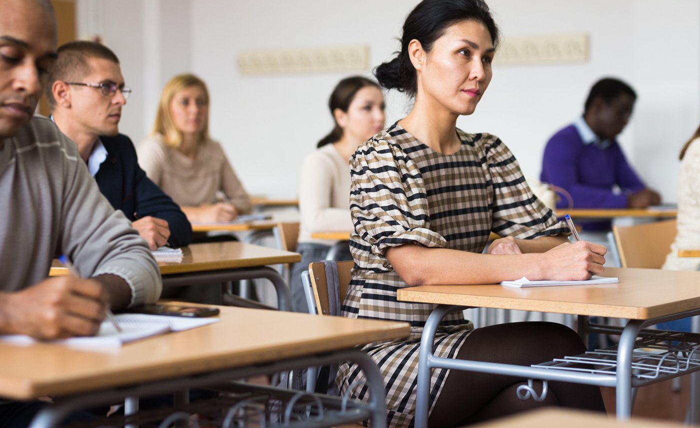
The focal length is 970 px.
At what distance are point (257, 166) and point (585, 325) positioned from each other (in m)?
5.44

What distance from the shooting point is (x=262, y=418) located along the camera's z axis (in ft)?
4.39

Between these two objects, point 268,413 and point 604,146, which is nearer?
point 268,413

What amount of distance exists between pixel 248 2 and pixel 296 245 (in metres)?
4.25

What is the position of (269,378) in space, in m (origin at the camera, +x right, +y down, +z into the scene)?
(-0.34, 0.70, 4.12)

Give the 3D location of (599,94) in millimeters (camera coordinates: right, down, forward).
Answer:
(1390, -668, 5389)

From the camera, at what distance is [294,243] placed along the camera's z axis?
3.78 m

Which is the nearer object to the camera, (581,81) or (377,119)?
(377,119)

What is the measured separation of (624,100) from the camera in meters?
5.38

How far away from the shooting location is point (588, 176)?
5.47m

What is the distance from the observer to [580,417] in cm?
93

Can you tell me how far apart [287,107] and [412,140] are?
17.3 ft

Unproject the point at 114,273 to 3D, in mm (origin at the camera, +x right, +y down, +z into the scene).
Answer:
(-379, 96, 1577)

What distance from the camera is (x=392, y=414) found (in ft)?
6.62

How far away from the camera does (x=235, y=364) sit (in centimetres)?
122

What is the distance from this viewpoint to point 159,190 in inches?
123

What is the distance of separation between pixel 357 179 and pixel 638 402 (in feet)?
7.45

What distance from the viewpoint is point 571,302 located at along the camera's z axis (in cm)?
172

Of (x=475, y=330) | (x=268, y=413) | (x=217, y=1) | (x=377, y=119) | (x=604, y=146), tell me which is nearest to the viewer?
(x=268, y=413)

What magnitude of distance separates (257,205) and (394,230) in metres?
4.51

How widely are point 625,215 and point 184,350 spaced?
3910mm

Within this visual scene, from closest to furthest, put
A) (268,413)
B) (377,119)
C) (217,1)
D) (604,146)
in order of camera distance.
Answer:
(268,413) → (377,119) → (604,146) → (217,1)

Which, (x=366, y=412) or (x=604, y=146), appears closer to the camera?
(x=366, y=412)
